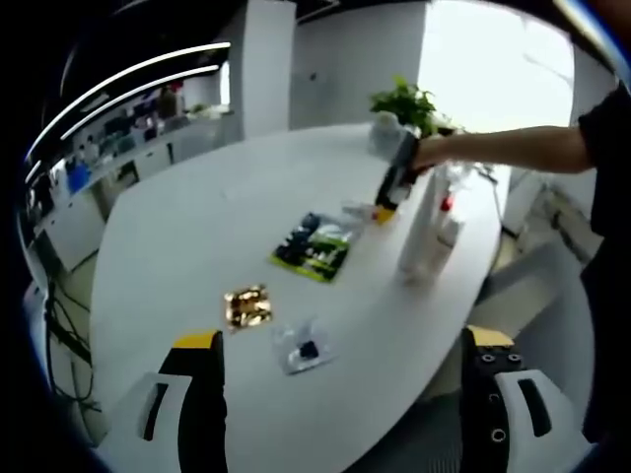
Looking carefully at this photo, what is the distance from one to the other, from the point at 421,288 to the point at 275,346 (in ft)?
0.748

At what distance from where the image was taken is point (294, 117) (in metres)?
2.864

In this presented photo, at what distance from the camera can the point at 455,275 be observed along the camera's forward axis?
324 millimetres

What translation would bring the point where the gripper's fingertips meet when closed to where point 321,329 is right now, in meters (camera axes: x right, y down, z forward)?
(-0.014, 0.059, 0.124)

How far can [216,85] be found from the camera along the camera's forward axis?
3.143m

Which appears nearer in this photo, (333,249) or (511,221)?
(333,249)

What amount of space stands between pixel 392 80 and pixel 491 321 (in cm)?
257.4

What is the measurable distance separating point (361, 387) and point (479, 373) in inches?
6.88

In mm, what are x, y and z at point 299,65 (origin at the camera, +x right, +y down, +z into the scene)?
(-529, -2631, 2250)

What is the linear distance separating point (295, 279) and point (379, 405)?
0.210 m

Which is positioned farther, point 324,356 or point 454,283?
point 454,283

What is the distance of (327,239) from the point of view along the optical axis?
0.374m

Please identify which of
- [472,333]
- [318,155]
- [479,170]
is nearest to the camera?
[472,333]

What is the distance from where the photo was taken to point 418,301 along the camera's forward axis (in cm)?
28.5

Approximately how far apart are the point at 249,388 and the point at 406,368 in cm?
18.5

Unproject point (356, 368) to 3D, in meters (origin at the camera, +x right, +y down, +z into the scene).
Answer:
(0.025, 0.145, 0.211)

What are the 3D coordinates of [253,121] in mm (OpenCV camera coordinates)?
(-1030, -1541, 2204)

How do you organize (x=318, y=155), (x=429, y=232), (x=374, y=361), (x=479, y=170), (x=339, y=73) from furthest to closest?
(x=339, y=73), (x=479, y=170), (x=318, y=155), (x=429, y=232), (x=374, y=361)

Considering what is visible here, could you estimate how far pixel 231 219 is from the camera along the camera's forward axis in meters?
0.413

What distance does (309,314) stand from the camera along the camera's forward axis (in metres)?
0.263

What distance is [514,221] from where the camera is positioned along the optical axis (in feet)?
5.381

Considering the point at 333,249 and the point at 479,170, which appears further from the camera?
the point at 479,170

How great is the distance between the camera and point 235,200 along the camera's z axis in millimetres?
474

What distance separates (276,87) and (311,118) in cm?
78.8

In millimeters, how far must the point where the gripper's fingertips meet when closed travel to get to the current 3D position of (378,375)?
140

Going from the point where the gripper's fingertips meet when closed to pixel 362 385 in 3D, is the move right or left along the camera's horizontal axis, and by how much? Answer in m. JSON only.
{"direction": "right", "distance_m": 0.033}

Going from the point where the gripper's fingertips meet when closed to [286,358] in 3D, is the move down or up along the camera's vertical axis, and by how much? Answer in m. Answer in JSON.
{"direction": "down", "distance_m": 0.085}
